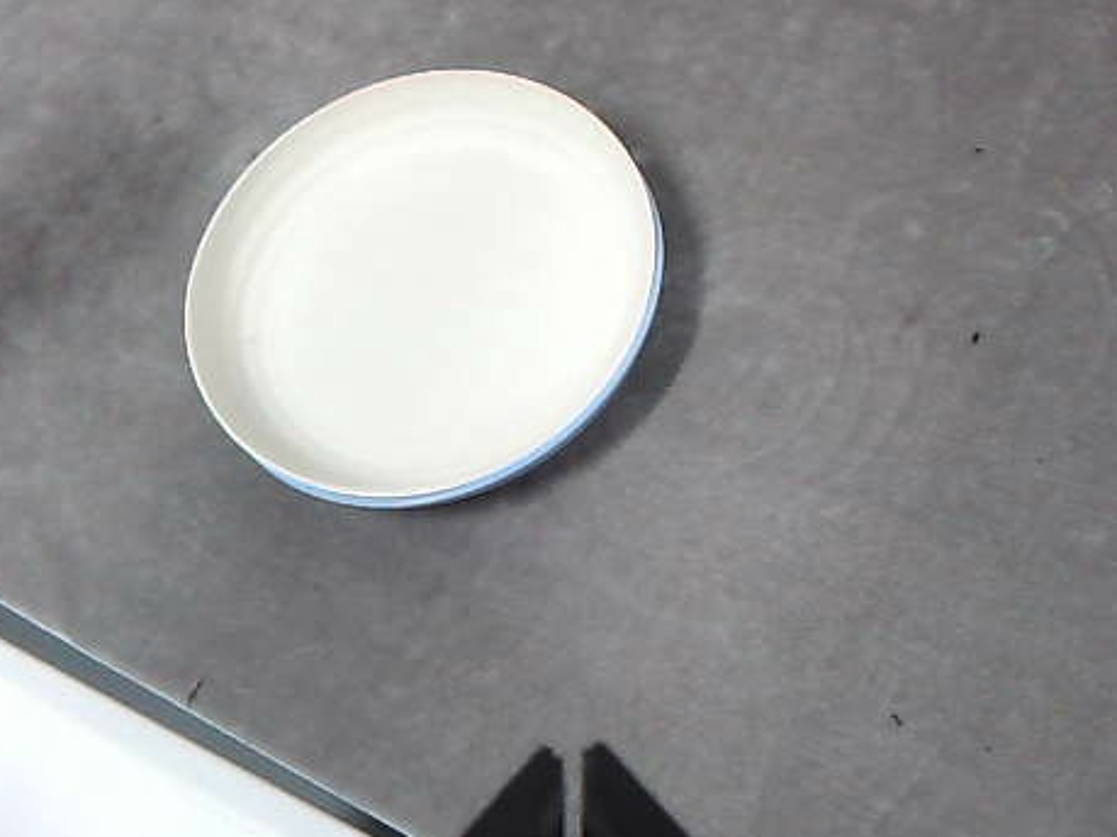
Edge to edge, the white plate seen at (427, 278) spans 19.9 cm.
